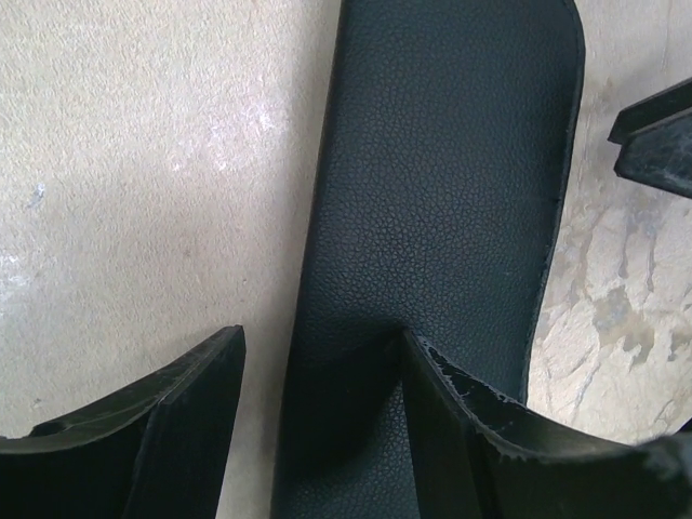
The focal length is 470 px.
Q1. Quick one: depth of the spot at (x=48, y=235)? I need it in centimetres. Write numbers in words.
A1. Thirteen centimetres.

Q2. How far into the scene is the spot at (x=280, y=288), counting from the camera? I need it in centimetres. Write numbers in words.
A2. Sixteen centimetres.

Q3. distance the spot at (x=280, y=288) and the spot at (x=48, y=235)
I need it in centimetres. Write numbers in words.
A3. Seven centimetres.

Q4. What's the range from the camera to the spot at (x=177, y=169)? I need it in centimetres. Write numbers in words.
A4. Fourteen centimetres.

